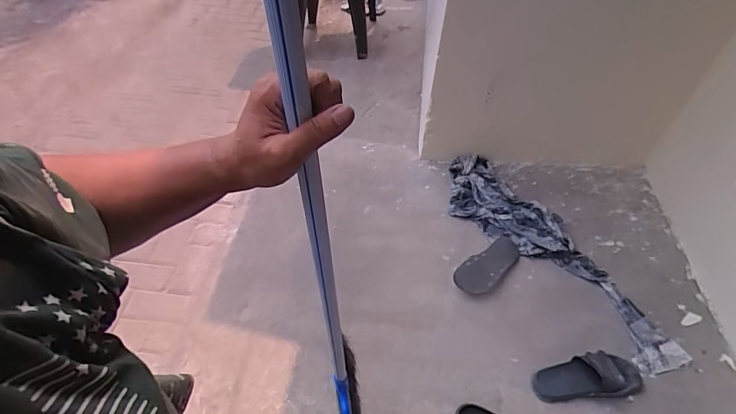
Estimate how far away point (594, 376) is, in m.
1.095
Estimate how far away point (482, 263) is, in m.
1.325
